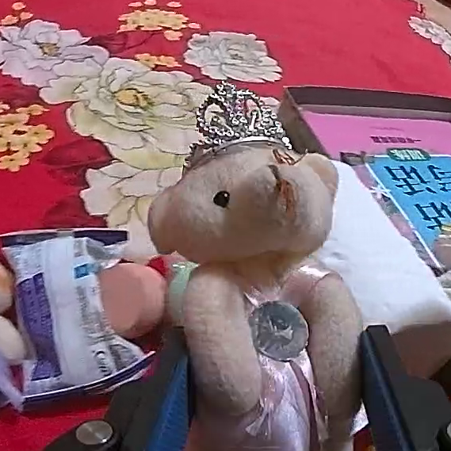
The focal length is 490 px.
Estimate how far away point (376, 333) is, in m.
0.114
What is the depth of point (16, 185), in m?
0.301
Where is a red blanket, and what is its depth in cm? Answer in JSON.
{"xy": [11, 97], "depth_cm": 37.8}
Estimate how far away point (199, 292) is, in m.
0.116
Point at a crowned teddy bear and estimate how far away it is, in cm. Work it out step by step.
Pixel: (271, 322)
Opposite edges: (181, 312), (346, 286)
Size in pixels = √((346 - 181)² + (312 - 286)²) = 167 px
Real size ≈ 4.3 cm
Distance = focal length × real size / size in pixels = 490 × 4.3 / 167 = 12.6 cm
